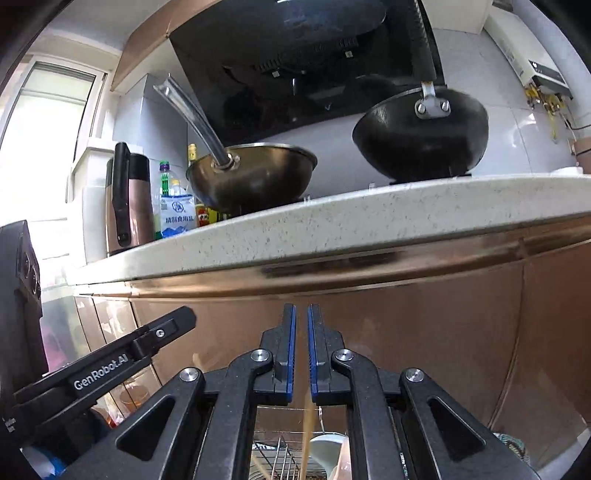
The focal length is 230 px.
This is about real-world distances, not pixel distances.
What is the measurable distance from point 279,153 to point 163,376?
1.614 feet

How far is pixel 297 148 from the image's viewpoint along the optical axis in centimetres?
43.9

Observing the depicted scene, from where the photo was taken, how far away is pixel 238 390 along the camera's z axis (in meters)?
0.06

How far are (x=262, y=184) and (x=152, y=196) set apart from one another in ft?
1.03

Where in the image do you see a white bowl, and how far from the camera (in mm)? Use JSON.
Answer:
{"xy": [329, 443], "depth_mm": 134}

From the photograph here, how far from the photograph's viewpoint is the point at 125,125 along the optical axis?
2.147ft

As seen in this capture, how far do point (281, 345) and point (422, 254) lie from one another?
0.485 feet

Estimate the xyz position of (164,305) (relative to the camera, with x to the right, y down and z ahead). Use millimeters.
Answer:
(-199, 79, 284)

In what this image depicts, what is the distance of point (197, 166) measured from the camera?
0.43 meters

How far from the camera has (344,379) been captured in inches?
2.81

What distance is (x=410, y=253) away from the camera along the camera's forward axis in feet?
0.59

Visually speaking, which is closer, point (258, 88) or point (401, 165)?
point (401, 165)

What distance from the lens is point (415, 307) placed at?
185mm

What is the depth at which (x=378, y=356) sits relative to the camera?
201 millimetres

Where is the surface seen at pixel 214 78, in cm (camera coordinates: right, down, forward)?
(-30.5, -61.0, 58.9)

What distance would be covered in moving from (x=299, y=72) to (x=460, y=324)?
79.4 centimetres

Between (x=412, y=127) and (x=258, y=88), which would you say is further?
(x=258, y=88)

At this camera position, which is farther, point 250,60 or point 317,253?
point 250,60

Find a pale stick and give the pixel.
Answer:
[307,436]
